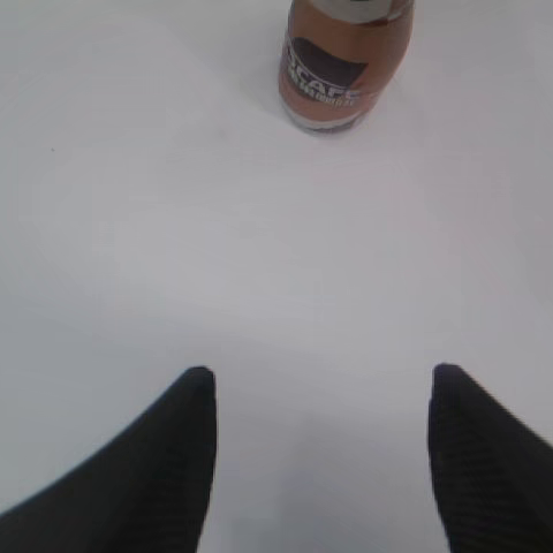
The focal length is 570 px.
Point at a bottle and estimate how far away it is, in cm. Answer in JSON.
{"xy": [345, 45], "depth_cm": 22.5}
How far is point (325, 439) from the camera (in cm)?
29.2
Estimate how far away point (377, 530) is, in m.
0.291
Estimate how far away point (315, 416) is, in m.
0.293
